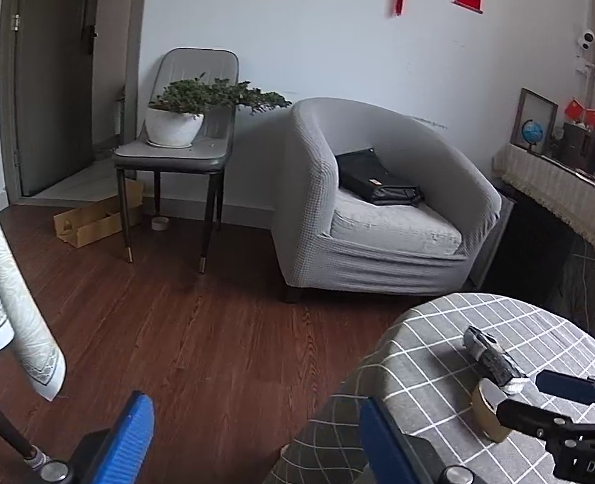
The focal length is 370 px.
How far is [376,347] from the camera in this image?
397 millimetres

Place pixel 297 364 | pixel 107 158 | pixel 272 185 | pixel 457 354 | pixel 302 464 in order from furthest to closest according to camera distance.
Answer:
pixel 107 158 → pixel 272 185 → pixel 297 364 → pixel 302 464 → pixel 457 354

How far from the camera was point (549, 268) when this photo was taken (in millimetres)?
1550

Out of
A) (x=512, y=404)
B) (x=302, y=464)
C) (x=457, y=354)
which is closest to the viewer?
(x=512, y=404)

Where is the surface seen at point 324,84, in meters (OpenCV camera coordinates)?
(0.131, -0.688, 1.520)

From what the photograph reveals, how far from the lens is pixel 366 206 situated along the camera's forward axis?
3.950ft

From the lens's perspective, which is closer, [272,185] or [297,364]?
[297,364]

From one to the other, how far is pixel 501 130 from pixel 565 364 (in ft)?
5.066

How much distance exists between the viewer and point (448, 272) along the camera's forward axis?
1.230 m

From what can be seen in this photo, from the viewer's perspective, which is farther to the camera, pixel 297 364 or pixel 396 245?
pixel 396 245

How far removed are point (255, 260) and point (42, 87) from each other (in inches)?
68.46

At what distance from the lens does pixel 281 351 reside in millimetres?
1052

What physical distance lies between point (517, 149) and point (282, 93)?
110.0 cm

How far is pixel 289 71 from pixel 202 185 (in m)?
0.659

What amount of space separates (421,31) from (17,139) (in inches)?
85.19

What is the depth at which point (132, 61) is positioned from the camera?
1447 mm

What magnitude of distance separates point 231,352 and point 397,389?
79.3cm

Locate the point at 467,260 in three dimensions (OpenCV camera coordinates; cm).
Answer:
(60.5, 4.7, 122.7)

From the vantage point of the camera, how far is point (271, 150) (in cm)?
161.1

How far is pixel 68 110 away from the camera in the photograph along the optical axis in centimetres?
207.8

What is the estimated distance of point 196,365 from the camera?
93.6 cm

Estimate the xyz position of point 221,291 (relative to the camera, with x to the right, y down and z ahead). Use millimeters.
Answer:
(-264, 169, 1273)

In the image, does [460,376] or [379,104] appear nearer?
[460,376]
